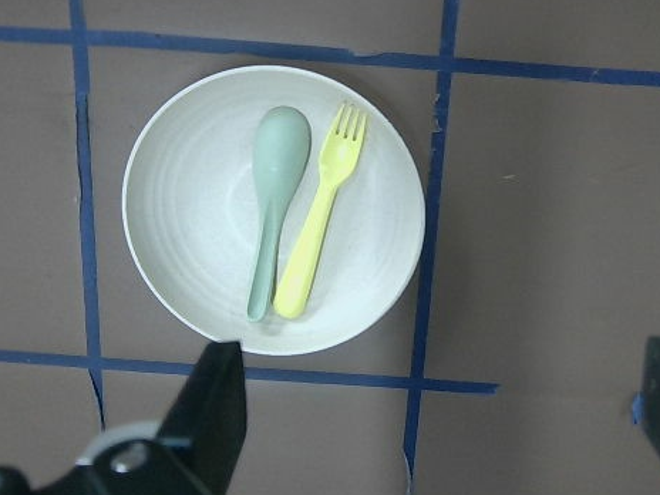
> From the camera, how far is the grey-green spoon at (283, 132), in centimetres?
Its depth is about 43.9 cm.
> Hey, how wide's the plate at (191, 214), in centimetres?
That'd be about 20.1 cm.
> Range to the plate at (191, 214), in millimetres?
463 mm.
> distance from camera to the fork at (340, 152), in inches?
It's 17.5 in away.
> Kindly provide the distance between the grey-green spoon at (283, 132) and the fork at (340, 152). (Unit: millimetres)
Approximately 40 mm.
